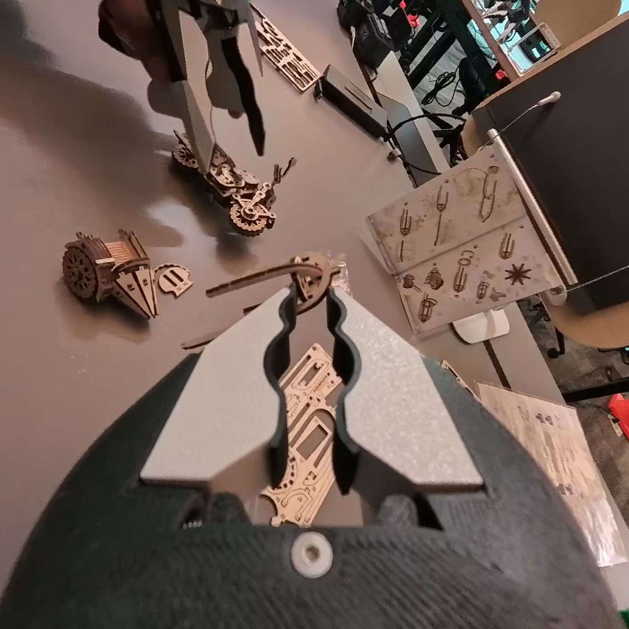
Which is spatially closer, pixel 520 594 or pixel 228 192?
pixel 520 594

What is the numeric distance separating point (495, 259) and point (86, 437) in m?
0.424

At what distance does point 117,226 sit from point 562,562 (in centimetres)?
31.9

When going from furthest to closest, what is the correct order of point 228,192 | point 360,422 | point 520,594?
1. point 228,192
2. point 360,422
3. point 520,594

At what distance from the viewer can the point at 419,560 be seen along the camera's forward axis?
4.9cm

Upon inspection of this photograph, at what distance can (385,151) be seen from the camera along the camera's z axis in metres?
0.593

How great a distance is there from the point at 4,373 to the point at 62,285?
0.067 metres

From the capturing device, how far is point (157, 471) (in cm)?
6.4

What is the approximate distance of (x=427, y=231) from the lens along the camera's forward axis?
0.427 meters

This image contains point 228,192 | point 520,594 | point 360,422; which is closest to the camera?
point 520,594

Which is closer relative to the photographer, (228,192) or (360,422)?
(360,422)

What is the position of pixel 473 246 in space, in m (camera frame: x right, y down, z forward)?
(0.191, -0.082, 0.414)

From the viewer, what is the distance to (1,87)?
269 millimetres

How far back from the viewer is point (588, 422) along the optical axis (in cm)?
222.4

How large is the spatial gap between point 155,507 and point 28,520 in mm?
193

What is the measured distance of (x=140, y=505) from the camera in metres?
0.059

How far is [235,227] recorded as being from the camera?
308 mm

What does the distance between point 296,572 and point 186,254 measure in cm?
29.0

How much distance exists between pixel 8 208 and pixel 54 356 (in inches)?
4.43

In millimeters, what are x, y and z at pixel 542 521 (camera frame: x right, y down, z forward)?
(39, 35, 57)

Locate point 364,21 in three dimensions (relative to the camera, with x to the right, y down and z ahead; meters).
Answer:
(0.099, -0.578, 0.683)

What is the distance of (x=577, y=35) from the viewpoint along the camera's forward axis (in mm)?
1463
